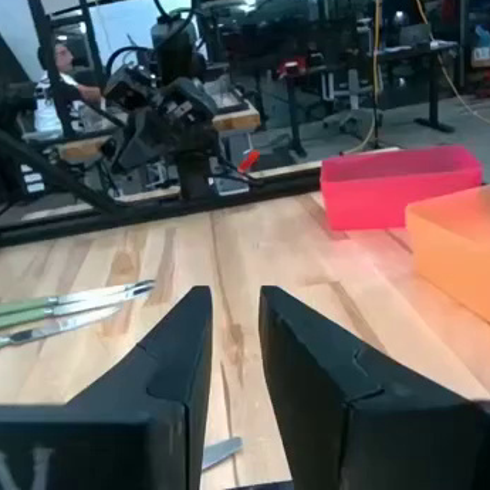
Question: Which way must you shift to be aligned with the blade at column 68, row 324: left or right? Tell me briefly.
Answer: Easy: left.

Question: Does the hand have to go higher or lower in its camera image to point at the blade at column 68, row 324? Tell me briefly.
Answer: Down, in its own frame.

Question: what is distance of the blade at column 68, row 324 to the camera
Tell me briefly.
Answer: Close to 49.3 cm.

